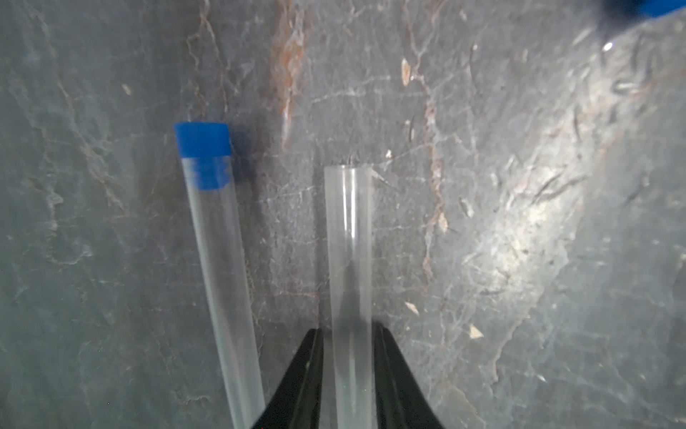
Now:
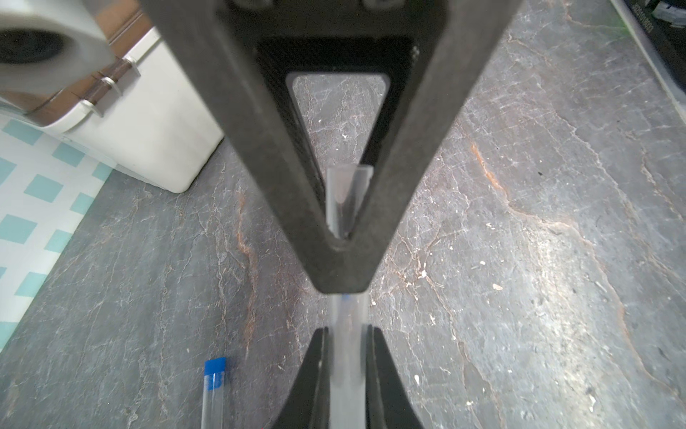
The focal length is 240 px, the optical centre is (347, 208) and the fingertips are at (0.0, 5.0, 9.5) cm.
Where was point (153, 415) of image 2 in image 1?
[93, 203]
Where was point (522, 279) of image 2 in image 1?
out of view
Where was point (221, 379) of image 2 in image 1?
[227, 170]
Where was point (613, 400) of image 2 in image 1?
out of view
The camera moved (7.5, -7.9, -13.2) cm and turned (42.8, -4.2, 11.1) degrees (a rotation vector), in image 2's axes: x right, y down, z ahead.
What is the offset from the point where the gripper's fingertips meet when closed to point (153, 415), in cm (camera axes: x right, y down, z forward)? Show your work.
In image 1: (93, 203)
Lens distortion: small
Without the rotation = (93, 203) rotated by (-42.8, 4.2, -11.1) degrees = (55, 487)
Parallax in x = 55 − 153 = -98 px
Pixels from centre = 55 − 347 = -292 px
Depth = (focal length × move right − pixels from centre × move ahead) ÷ parallax = (240 × 7.5 − (-292) × (-13.2)) ÷ (-98) = (1800 − 3854.4) ÷ (-98) = -2054.4 ÷ (-98) = 21.0 cm
Right of the camera ≈ -17.1 cm
Down from the camera ≈ 17.0 cm
Offset = (right, down, depth) − fingertips = (-17.1, 17.0, 21.0) − (0.0, 5.0, 9.5) = (-17.1, 12.0, 11.5) cm
Between the fingers? no
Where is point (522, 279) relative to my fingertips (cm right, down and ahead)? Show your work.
In image 1: out of view, so can't triangulate
Depth by eye ≈ 18.3 cm
Right of the camera ≈ 13.3 cm
Down from the camera ≈ 5.1 cm
Offset = (right, down, depth) − fingertips = (13.3, 5.1, 18.3) − (0.0, 5.0, 9.5) = (13.3, 0.1, 8.8) cm
Between the fingers? no
